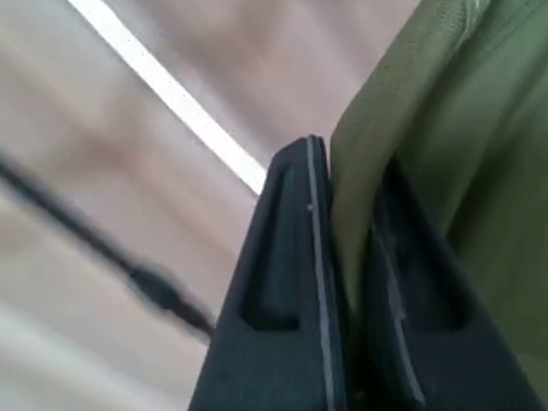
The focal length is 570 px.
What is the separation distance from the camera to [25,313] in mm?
781

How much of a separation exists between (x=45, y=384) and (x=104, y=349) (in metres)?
0.10

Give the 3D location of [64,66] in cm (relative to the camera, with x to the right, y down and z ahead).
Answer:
(-23.0, -15.4, 62.1)

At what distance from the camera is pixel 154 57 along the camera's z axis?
2.114 feet

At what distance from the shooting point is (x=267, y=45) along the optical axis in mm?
672

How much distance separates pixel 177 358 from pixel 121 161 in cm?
37.1

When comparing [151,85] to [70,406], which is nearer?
[151,85]

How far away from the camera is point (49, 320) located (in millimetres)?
802

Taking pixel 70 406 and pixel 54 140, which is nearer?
pixel 54 140

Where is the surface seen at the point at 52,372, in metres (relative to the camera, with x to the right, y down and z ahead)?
(-0.325, 0.245, 0.844)

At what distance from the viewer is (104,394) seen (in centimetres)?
90.1

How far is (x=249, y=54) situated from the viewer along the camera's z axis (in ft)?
2.21

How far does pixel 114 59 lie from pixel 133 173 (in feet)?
0.50

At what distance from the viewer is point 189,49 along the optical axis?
2.129ft

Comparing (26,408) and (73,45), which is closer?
(73,45)

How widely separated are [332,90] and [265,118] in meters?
0.10

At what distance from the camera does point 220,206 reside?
0.79 m

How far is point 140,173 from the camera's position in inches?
28.55

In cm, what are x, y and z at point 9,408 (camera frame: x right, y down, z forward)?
(-39.4, 30.3, 85.8)

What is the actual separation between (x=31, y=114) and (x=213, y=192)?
0.813 ft

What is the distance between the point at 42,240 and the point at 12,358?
19.8cm
